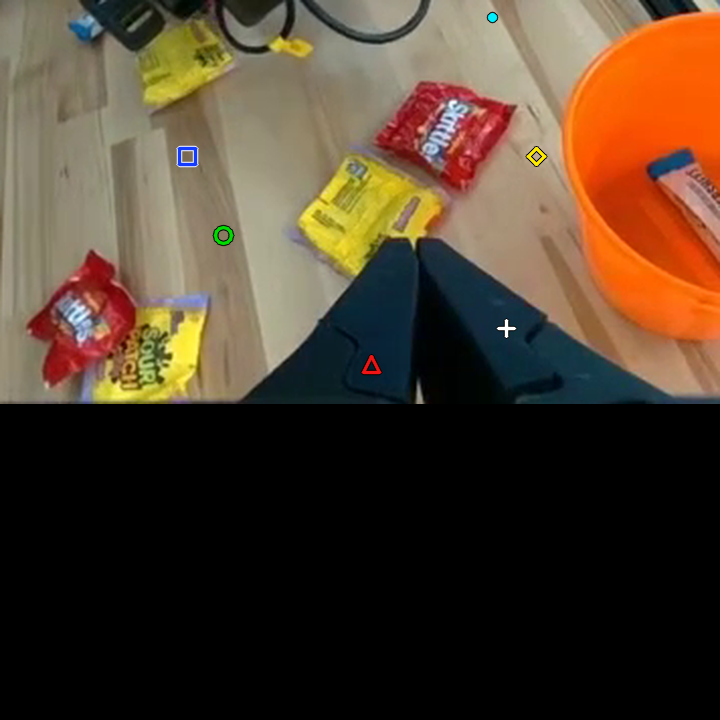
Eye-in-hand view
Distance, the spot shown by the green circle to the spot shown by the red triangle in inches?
15.4
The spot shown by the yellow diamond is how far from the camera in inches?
16.8
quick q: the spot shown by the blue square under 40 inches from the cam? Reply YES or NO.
YES
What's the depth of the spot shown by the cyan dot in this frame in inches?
19.0
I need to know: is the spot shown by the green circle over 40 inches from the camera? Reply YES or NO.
NO
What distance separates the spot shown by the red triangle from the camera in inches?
2.6
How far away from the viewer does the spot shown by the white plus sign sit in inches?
2.9
